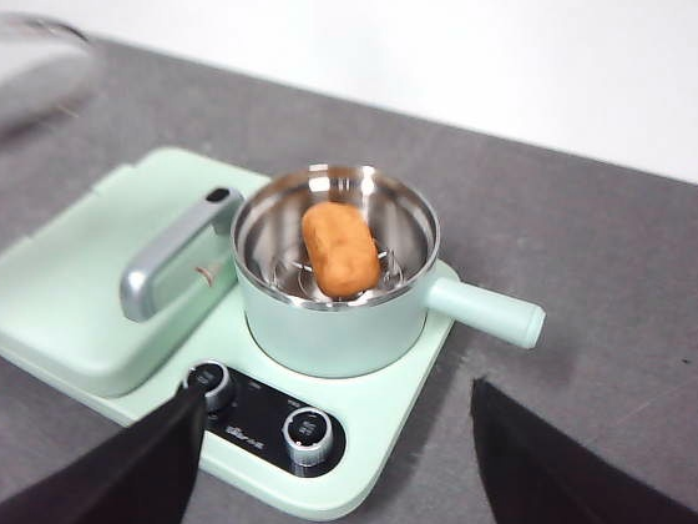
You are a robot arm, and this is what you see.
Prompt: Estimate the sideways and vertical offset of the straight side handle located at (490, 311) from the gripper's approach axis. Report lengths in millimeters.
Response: right by 106; down by 100

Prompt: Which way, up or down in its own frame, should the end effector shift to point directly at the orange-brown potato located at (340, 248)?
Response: down

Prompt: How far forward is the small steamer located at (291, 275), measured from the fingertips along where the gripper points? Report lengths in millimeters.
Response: 314

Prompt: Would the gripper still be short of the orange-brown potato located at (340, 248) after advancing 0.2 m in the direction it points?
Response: Yep.

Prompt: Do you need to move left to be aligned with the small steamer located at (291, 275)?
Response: Yep.

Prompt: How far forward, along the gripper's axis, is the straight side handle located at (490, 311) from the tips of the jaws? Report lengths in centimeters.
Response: 24.9

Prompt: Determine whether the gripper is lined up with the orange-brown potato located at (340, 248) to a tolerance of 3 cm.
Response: Nope.

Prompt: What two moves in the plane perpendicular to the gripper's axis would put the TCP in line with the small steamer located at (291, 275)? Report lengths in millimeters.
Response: left by 38; down by 99

